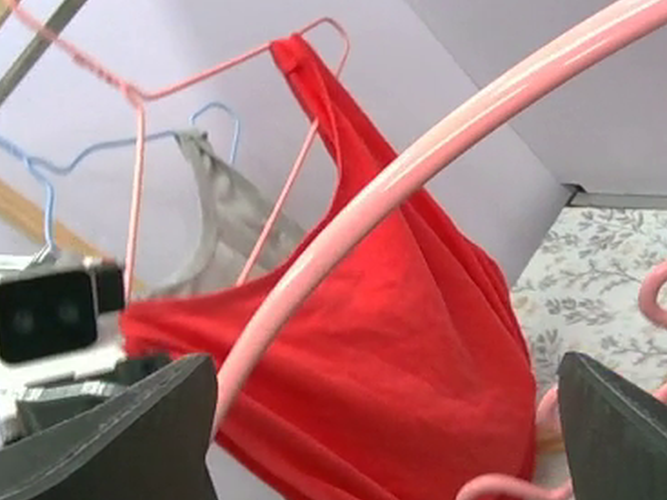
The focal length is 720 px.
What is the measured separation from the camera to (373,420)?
0.505 metres

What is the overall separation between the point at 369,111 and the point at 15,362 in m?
0.597

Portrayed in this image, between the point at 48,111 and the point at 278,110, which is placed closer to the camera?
the point at 48,111

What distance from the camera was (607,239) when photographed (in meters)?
0.820

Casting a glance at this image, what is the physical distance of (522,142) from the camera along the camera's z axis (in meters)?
0.939

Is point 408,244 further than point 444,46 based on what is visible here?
No

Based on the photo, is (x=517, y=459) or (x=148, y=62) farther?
(x=148, y=62)

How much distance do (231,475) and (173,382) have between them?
2.389 ft

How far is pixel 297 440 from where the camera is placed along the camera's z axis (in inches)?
18.08

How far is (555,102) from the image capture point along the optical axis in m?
0.823

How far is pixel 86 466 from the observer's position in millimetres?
89

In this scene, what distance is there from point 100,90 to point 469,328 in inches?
16.62

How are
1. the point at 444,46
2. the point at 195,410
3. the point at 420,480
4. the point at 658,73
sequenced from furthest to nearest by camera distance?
the point at 444,46, the point at 658,73, the point at 420,480, the point at 195,410

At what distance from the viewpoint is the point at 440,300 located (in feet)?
1.867

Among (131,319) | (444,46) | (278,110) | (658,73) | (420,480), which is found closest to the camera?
(131,319)

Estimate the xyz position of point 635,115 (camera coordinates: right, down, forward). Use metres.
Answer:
(0.323, -0.144, 0.746)

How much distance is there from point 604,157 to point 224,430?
1.996 feet

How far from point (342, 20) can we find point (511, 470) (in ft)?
1.692

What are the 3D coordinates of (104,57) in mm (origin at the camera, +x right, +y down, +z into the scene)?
(-219, -184, 711)

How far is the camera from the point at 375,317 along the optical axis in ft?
1.708

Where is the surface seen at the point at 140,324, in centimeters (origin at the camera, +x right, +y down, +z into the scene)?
(-11.0, 4.3, 41.9)

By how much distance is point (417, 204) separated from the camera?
58.7cm

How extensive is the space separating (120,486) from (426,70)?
0.819m
